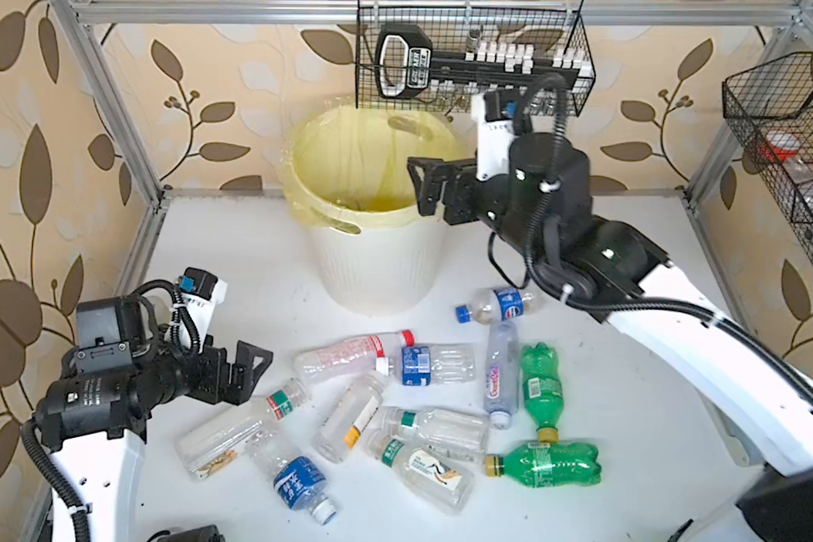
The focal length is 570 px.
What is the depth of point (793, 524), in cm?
44.5
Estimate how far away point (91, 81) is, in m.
1.016
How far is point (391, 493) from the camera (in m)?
0.841
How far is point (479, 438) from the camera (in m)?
0.849
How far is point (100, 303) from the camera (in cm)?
54.0
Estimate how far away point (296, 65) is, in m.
1.025
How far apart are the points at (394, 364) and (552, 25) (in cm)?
61.1
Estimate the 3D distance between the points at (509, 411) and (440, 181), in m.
0.443
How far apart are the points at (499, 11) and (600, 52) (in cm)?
21.3
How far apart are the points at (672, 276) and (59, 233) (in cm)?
90.8
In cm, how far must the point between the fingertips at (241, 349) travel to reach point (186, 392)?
12.0
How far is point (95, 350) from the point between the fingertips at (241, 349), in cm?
22.2
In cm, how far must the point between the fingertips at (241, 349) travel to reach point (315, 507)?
25.1
